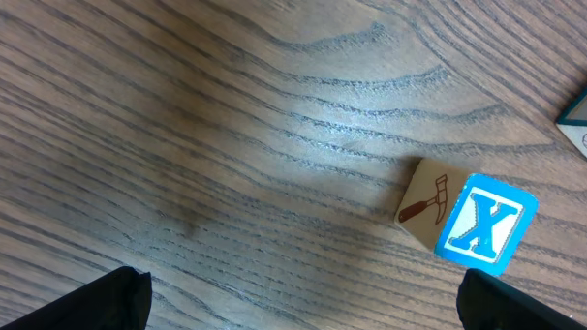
Is the hammer less than 3 in away from the gripper tips or not?
Yes
What horizontal-and-vertical displacement aligns the gripper with the blue-faced wooden cube at pixel (464, 212)? Report lengths in inches. Number only. Use signs: + is right and up.
[2, 1]
